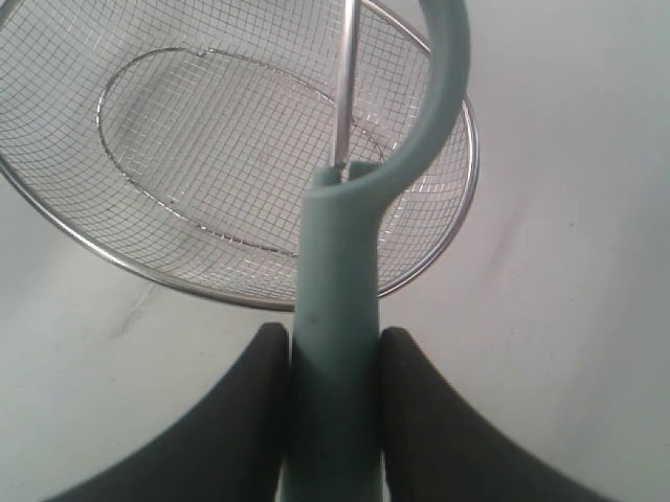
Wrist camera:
What's the camera's distance to the point at (648, 98) in inches?
Answer:
~14.8 inches
Could you estimate how far the point at (527, 22) is from the camera in inches?
Answer:
~15.5 inches
Quick check: how far is the point at (43, 135) from the point at (669, 303) in inches?
Answer:
~16.6 inches
Guess how far the point at (620, 280) is from the lens. I need it in inches.
Answer:
~13.4 inches
the depth at the point at (669, 303) in inches?
Answer:
~13.2 inches
From where this photo was taken, how far away is the point at (259, 49) in inches?
Answer:
~15.1 inches
